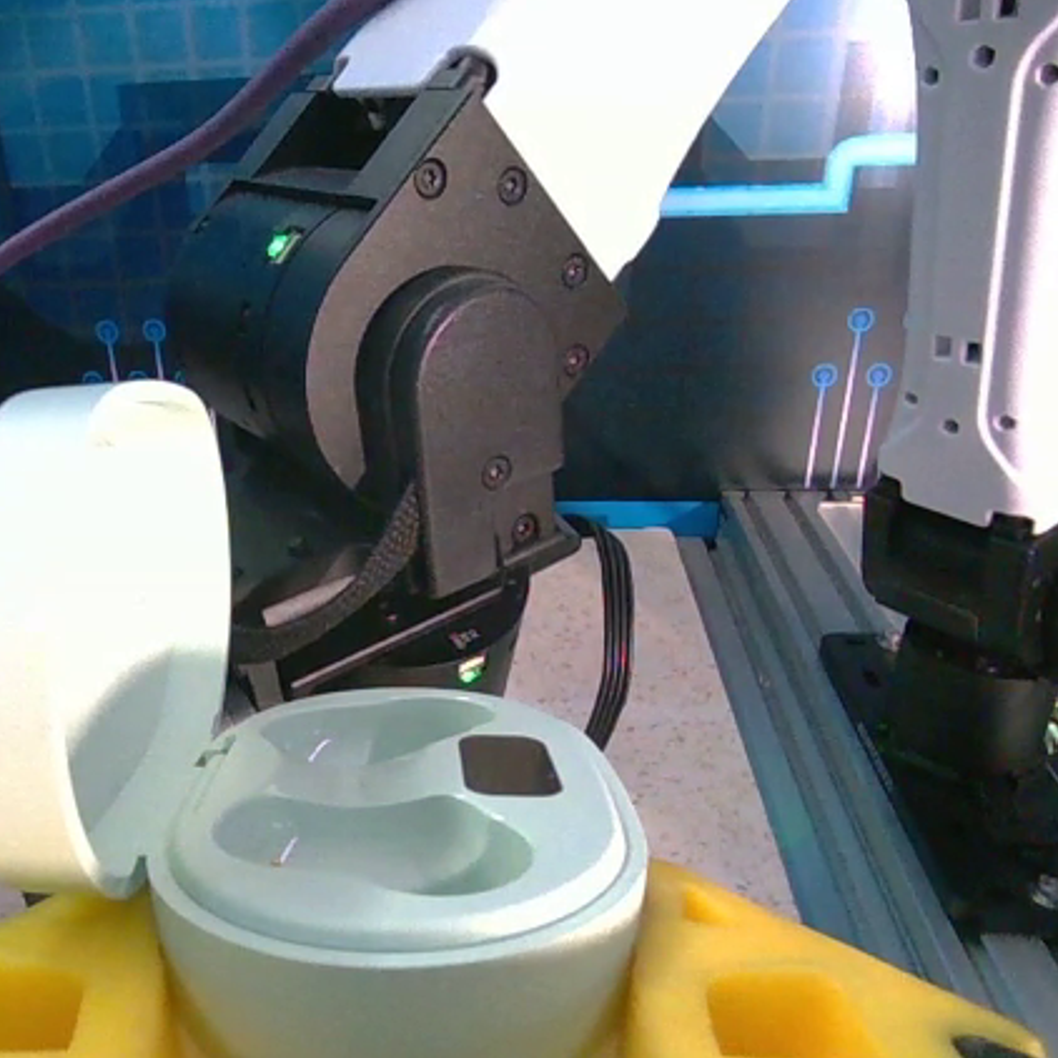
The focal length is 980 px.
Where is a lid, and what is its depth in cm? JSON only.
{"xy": [116, 658], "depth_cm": 8.7}
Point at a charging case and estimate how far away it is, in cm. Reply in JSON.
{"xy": [394, 878], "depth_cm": 7.1}
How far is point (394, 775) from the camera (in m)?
0.08
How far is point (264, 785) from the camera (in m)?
0.08
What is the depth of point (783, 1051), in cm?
6.8
